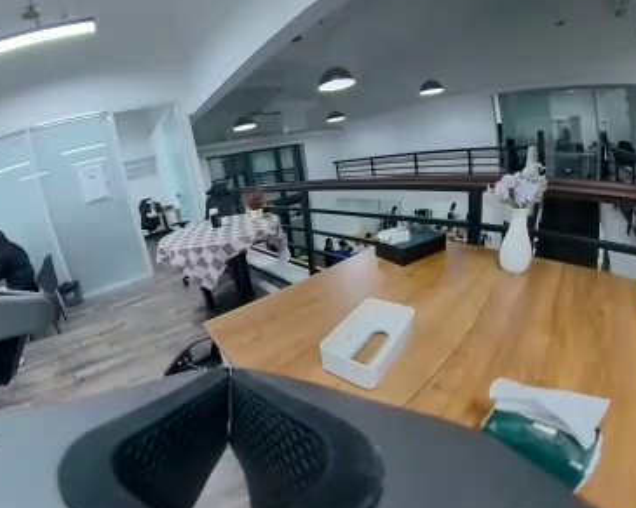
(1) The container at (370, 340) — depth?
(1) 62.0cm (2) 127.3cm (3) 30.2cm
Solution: 1
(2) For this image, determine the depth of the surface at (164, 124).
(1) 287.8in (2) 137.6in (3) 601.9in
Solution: 2
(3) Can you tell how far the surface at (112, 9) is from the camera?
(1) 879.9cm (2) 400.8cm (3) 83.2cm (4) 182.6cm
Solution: 4
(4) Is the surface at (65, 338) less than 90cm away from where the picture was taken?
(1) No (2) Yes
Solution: 1
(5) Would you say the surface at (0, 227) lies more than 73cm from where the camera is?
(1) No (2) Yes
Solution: 2
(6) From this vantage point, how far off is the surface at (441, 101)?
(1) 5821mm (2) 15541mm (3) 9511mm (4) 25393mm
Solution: 1
